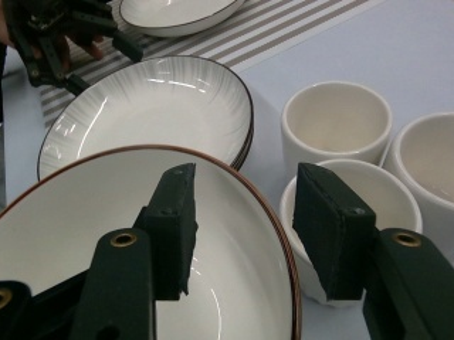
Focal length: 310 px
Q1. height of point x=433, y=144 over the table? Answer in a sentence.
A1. Point x=433, y=144 is 4.9 cm above the table.

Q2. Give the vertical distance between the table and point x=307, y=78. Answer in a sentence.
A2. Measured up from the table, point x=307, y=78 is at 0.0 cm.

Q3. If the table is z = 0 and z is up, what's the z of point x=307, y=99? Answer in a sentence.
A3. Point x=307, y=99 is 6.1 cm above the table.

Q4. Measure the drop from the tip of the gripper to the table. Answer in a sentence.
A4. The tool tip's height over the table is 11.1 cm.

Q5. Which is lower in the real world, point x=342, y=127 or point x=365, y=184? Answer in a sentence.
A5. Of point x=342, y=127 and point x=365, y=184, point x=342, y=127 is lower.

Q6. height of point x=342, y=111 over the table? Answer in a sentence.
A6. Measured up from the table, point x=342, y=111 is at 4.8 cm.

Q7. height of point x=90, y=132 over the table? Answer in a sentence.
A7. Relative to the table, the height of point x=90, y=132 is 1.9 cm.

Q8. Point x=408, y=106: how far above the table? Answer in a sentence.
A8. Relative to the table, the height of point x=408, y=106 is 0.0 cm.

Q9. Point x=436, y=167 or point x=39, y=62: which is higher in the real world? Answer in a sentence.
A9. Of point x=436, y=167 and point x=39, y=62, point x=39, y=62 is higher.

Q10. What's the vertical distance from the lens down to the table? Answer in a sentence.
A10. The camera is 20.6 cm above the table.

